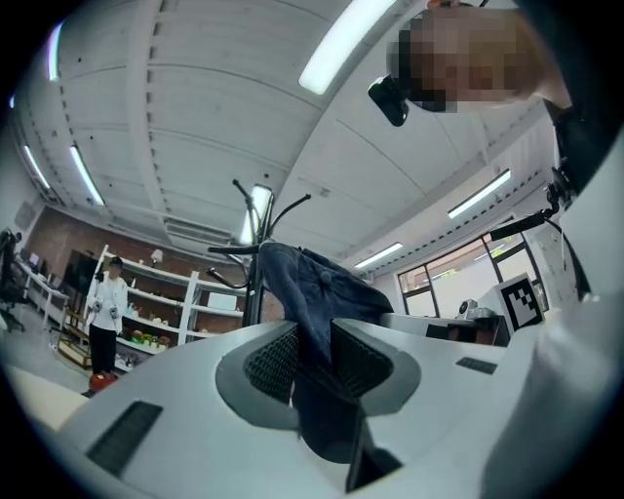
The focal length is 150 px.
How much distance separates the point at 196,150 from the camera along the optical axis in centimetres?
124.8

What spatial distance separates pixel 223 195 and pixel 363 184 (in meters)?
1.972

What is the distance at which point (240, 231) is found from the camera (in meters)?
2.671

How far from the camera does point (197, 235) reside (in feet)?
7.579

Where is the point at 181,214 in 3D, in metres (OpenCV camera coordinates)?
(-2.428, -0.611, 2.132)

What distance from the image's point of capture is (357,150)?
141.3 centimetres

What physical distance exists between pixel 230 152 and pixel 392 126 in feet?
5.748

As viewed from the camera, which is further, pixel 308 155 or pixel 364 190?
pixel 364 190

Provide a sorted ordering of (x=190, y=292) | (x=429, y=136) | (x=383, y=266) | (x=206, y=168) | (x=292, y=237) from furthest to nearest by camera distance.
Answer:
(x=383, y=266) → (x=292, y=237) → (x=190, y=292) → (x=206, y=168) → (x=429, y=136)

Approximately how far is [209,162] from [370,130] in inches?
73.16

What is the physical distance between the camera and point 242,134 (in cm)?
121.1

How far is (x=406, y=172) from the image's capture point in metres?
1.621

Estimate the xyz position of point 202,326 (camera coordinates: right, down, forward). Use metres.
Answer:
(-2.120, 1.490, 2.196)

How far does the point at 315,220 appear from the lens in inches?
97.78

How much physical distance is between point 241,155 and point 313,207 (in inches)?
47.45

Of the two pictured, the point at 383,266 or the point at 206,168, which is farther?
the point at 383,266

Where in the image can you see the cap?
(314, 292)

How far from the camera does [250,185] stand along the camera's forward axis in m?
1.788
